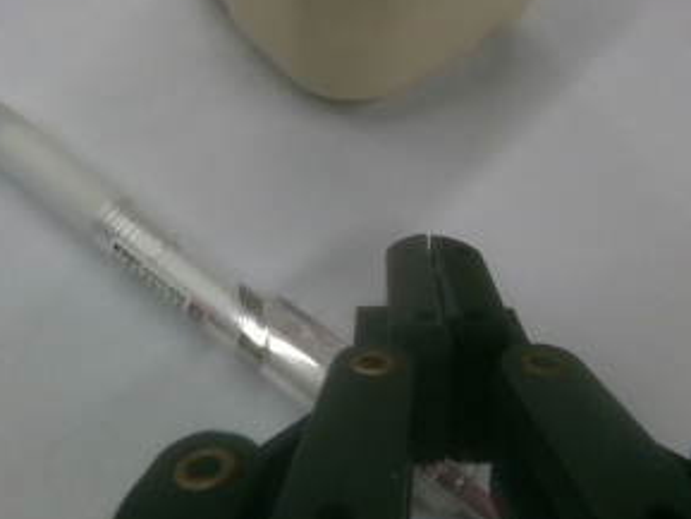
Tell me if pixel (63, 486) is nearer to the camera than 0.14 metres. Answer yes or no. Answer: Yes
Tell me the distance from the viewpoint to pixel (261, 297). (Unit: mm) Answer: 108 millimetres
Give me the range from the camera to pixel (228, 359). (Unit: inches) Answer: 4.1 inches
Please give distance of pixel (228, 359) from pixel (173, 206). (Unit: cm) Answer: 3.7 centimetres
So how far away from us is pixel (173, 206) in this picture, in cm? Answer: 11.7 centimetres
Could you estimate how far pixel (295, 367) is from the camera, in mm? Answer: 94 millimetres
